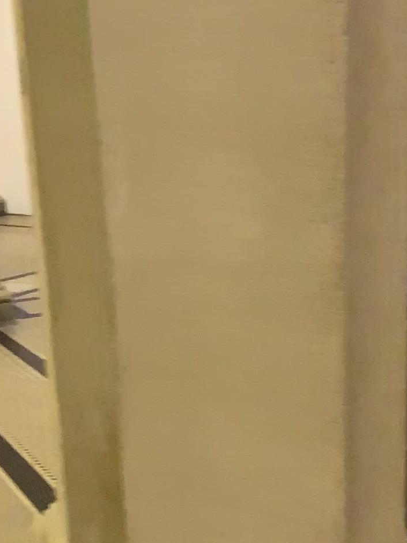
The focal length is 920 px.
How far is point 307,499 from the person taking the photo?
84.3 inches

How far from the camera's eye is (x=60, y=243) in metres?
2.29

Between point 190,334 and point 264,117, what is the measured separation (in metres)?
0.50

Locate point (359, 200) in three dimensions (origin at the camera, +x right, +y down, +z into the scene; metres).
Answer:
(0.36, -0.17, 2.14)

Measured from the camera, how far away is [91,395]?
2304 mm

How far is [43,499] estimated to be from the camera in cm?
365

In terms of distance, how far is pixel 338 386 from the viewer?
2.09 meters

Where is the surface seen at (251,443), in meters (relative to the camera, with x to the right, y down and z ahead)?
(0.11, 0.40, 2.12)

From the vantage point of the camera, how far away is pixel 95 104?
6.76 ft

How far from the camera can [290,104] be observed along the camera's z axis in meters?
1.97

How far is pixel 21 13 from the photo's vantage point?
2.23 metres

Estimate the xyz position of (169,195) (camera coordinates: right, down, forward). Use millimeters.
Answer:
(-73, -162, 2016)

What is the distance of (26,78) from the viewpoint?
2267mm
